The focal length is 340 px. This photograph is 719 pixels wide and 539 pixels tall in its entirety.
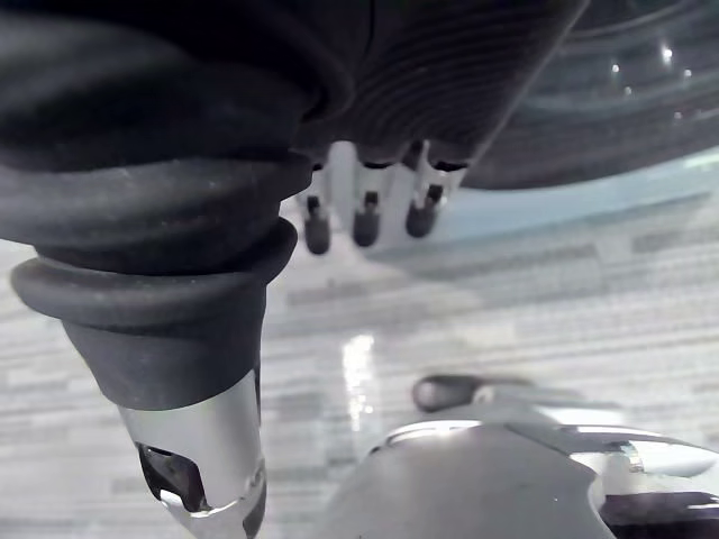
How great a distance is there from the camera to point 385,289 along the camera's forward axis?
0.606 meters

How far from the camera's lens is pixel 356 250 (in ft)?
2.054

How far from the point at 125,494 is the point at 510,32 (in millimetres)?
885

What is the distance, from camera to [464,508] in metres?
0.170

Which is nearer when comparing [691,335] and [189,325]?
[189,325]

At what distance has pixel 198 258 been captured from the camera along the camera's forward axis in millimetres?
58

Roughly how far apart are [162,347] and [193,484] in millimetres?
38

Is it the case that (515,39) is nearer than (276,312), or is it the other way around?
(515,39)

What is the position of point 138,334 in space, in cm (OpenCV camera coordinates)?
(-3.8, 0.9, 6.2)

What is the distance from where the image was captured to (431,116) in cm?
8.8

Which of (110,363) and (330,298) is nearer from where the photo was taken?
(110,363)

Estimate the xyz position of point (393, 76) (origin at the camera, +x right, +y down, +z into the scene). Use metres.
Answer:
(0.010, -0.045, 0.075)

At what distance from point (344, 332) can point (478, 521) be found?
1.509ft

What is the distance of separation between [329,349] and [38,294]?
0.570 metres

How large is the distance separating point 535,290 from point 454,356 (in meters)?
0.173

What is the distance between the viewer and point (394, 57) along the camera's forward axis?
0.227 ft

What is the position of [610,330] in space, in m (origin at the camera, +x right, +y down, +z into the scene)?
(0.413, 0.075, 0.536)

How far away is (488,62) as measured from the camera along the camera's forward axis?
0.240 feet

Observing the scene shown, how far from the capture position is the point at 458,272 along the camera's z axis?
1.923 ft

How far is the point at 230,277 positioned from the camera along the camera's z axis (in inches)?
2.47
